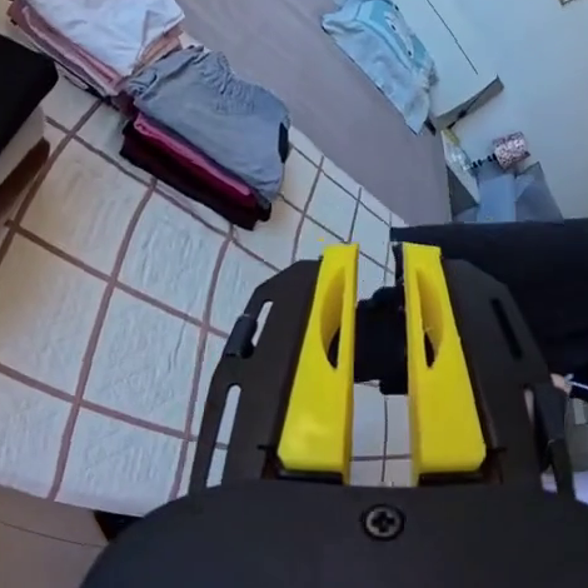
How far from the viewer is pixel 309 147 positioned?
0.95 m

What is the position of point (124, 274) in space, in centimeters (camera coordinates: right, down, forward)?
(-27.2, -2.5, 53.9)

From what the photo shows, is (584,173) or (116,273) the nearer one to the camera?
(116,273)

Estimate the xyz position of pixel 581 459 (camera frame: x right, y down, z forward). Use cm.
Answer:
(306.3, 200.6, 283.3)

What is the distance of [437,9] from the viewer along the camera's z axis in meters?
1.45

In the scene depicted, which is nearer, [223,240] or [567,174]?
[223,240]

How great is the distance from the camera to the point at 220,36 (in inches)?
32.23

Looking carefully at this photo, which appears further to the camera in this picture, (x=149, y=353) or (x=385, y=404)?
(x=385, y=404)

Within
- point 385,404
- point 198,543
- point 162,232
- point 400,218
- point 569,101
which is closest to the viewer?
point 198,543

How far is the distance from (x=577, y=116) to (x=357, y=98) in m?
1.97

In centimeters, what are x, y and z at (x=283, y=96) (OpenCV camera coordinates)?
(-5.1, -57.1, 93.6)

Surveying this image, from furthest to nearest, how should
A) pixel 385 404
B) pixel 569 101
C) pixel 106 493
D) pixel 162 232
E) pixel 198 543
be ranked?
pixel 569 101 → pixel 385 404 → pixel 162 232 → pixel 106 493 → pixel 198 543

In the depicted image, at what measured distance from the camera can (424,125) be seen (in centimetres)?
183.1

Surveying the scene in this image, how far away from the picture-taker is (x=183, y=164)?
0.58 m

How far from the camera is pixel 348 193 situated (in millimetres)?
1031

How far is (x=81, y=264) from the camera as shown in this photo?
49.4cm

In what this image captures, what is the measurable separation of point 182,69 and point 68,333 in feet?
1.59

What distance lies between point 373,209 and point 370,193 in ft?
0.22

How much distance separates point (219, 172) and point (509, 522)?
616mm

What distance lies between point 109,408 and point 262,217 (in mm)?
439

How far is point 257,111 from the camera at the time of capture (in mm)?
680

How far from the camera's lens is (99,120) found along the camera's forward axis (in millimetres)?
547

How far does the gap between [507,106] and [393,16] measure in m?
1.12
